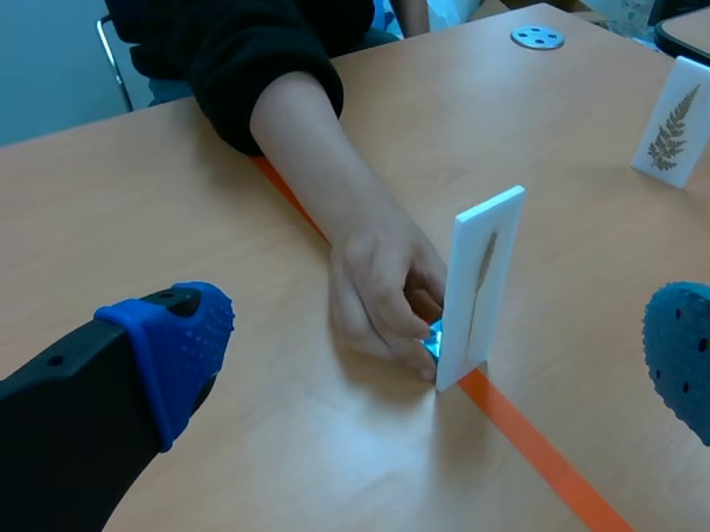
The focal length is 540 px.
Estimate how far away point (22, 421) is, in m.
0.07
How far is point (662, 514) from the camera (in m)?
0.31
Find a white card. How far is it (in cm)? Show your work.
Pixel: (697, 93)
Edges: (657, 178), (708, 68)
Size in the image = sqrt((708 - 657)**2 + (178 - 68)**2) = 121 px
True size ~ 11.1 cm
Depth = focal length * true size / size in the image = 540 * 11.1 / 121 = 49.5 cm
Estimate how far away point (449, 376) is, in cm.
35.7
